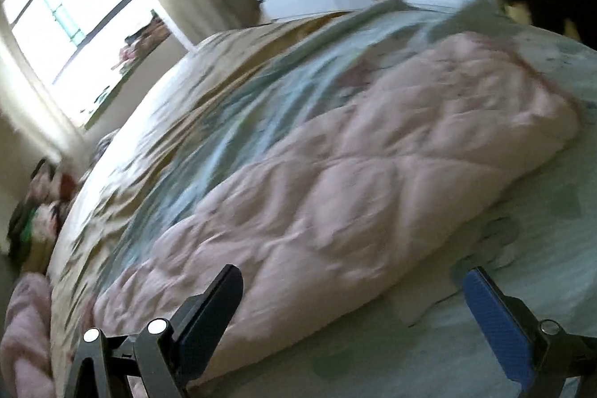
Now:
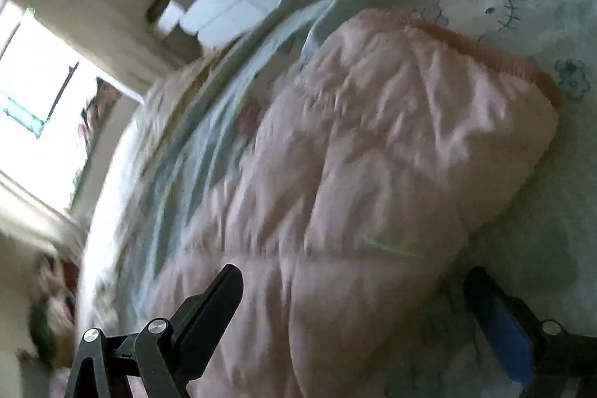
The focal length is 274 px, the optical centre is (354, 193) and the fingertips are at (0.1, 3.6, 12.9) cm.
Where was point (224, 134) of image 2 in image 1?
[330, 81]
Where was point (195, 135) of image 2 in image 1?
[287, 77]
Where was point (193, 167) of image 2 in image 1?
[283, 101]
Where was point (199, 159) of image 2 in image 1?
[297, 95]
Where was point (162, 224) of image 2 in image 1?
[232, 140]
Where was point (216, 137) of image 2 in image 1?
[317, 82]
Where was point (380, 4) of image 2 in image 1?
[478, 31]
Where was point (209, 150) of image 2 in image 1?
[311, 90]
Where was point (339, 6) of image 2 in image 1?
[450, 21]
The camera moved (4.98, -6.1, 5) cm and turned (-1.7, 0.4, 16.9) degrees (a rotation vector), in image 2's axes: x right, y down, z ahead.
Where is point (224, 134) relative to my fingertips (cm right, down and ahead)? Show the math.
In image 1: (330, 81)
Lens distortion: too large to triangulate
Depth by eye ≈ 21.6 cm
Right of the camera ≈ -11.2 cm
Down from the camera ≈ -5.1 cm
Offset = (right, down, depth) − fingertips = (-11.2, -5.1, 21.6) − (0.1, 3.6, 12.9) = (-11.3, -8.7, 8.7) cm
Between the fingers? no
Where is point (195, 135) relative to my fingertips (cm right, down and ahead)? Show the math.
In image 1: (287, 77)
Lens distortion: too large to triangulate
Depth by eye ≈ 26.6 cm
Right of the camera ≈ -17.9 cm
Down from the camera ≈ -6.5 cm
Offset = (right, down, depth) − fingertips = (-17.9, -6.5, 26.6) − (0.1, 3.6, 12.9) = (-18.0, -10.1, 13.7) cm
Between the fingers? no
